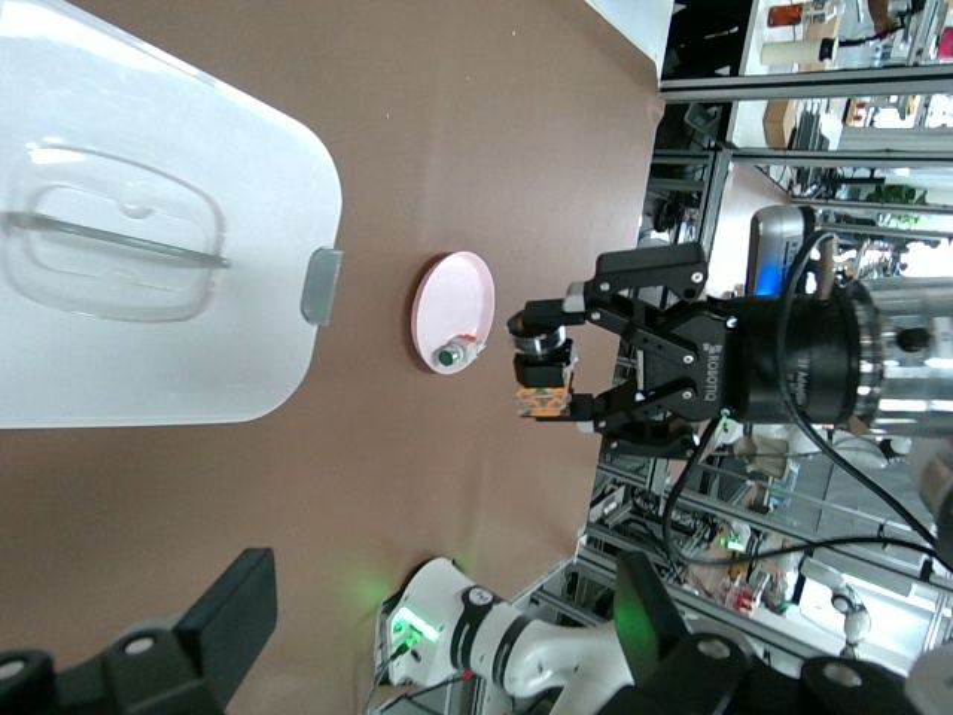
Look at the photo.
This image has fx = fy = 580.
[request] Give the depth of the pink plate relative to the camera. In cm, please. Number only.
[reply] 86.2
